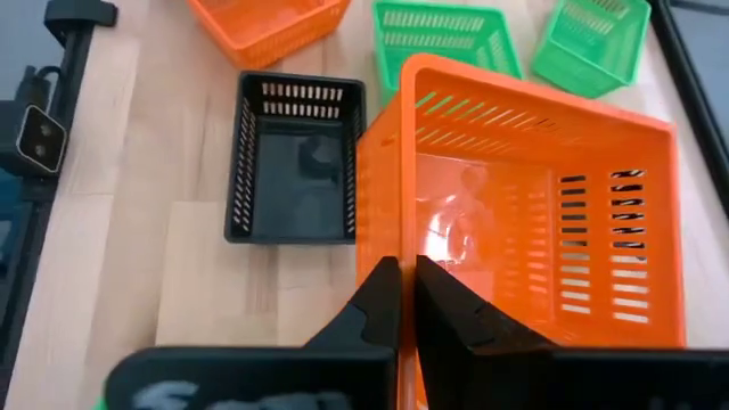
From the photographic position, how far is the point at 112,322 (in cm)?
28.3

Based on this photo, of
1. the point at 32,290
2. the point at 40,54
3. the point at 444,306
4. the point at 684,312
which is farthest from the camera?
the point at 40,54

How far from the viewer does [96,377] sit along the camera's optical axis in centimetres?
27.0

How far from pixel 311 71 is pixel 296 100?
0.064 m

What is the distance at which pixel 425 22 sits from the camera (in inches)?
15.71

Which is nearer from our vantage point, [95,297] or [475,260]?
[475,260]

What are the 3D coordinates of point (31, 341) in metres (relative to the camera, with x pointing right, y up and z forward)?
(-0.244, -0.097, 0.270)

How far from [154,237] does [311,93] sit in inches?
7.24

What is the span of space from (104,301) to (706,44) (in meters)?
0.799

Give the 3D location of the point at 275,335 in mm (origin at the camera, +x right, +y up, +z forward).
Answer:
(-73, -104, 302)

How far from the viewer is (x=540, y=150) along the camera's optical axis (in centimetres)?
16.9

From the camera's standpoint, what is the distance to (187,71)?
0.365 meters

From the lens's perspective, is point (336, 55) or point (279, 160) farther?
point (336, 55)

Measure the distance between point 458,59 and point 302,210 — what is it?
262 mm

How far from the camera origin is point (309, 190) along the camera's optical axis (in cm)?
34.6

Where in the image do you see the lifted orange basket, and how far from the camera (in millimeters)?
(537, 228), 197 millimeters

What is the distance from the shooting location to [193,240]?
31.3 centimetres

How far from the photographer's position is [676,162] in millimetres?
161
